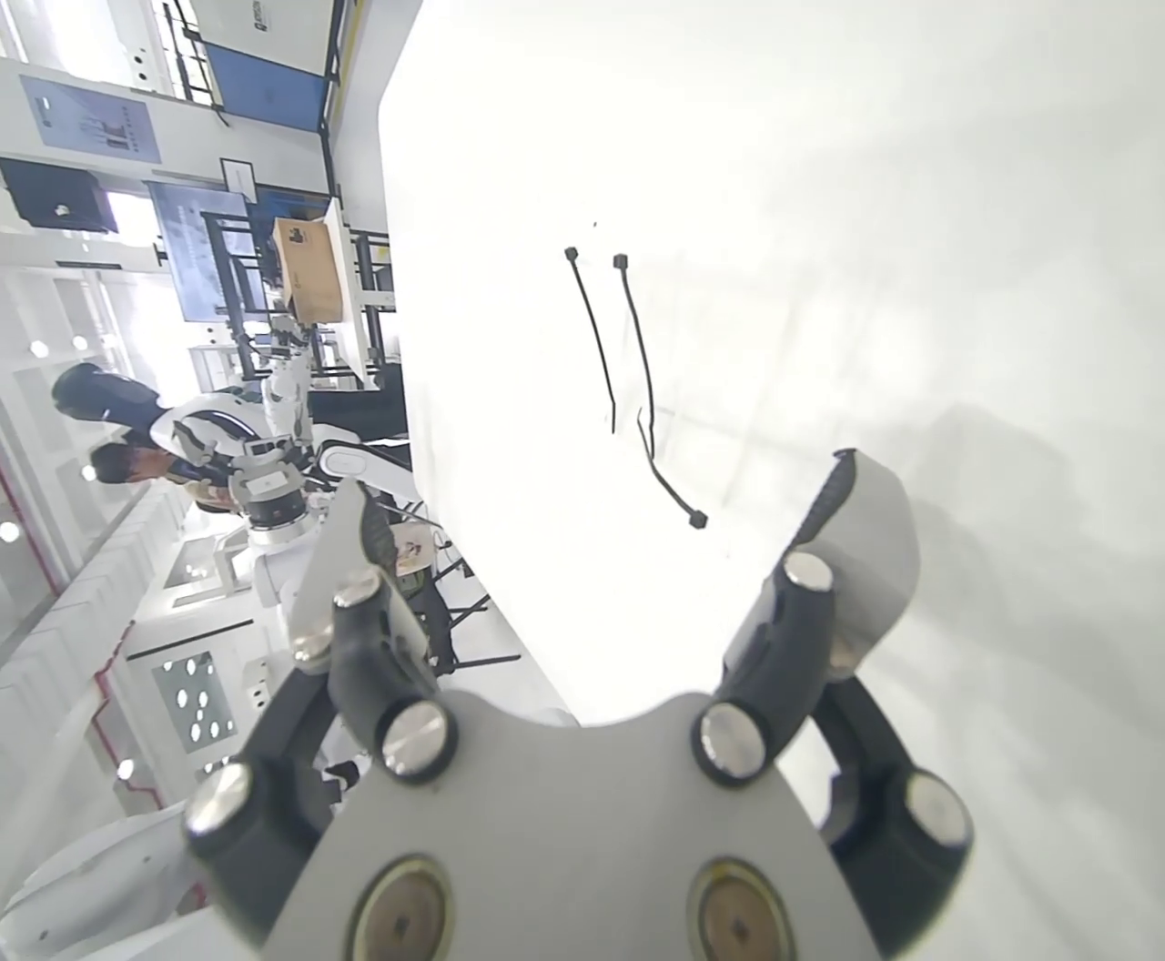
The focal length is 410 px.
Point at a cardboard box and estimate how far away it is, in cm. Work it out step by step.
Position in the image: (301, 241)
Edges: (301, 220), (317, 323)
Size in pixels = sqrt((317 - 301)**2 + (323 - 220)**2) = 104 px
Real size ~ 36.9 cm
Distance from the camera = focal length * real size / size in pixels = 410 * 36.9 / 104 = 145.5 cm
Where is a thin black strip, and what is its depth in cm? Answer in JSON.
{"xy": [171, 645], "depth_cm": 419.4}
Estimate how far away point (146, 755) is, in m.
4.066
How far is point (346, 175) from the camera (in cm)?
380.5
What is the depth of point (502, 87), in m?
0.275
